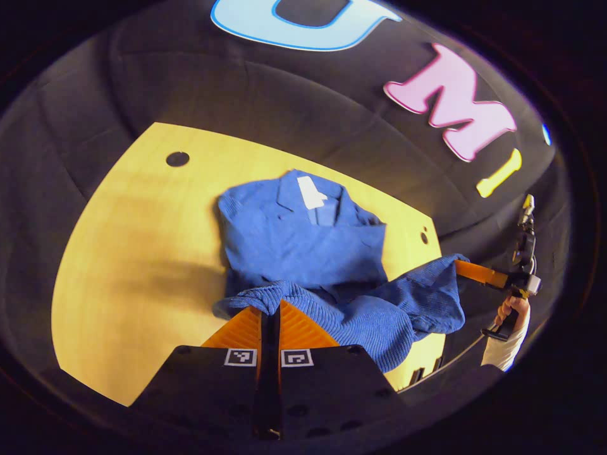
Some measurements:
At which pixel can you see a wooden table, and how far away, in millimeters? [130, 253], 253 millimeters
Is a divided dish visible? Nope
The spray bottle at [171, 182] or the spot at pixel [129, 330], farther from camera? Not visible
